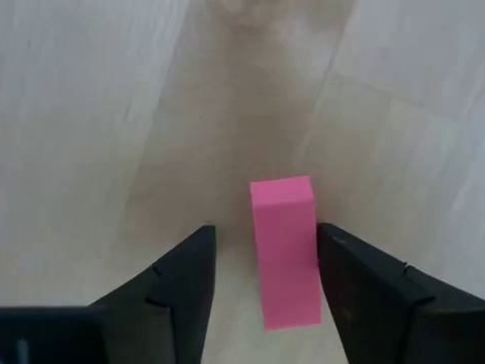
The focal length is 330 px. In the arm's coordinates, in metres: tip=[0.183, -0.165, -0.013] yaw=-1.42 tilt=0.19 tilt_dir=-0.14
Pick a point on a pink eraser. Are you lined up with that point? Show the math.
Pink eraser: at (285, 251)
Going straight down, the gripper lands at: (264, 242)
Offset right in the picture ~ 0.004 m
Offset up in the picture ~ 0.001 m
Picture right, in the arm's axes = (cos(yaw), sin(yaw)) = (cos(-1.42), sin(-1.42)) = (0.150, -0.989)
Picture up, in the arm's axes = (-sin(yaw), cos(yaw)) = (0.989, 0.150)
Move = offset right * picture right + offset up * picture up = 0.004 * (0.150, -0.989) + 0.001 * (0.989, 0.150) = (0.002, -0.004) m
Target = tip + move = (0.183, -0.165) + (0.002, -0.004) = (0.185, -0.169) m
Length of the move = sqrt(0.002**2 + (-0.004)**2) = 0.004 m
Lined up (within 0.02 m)? 0.004 < 0.02, so yes
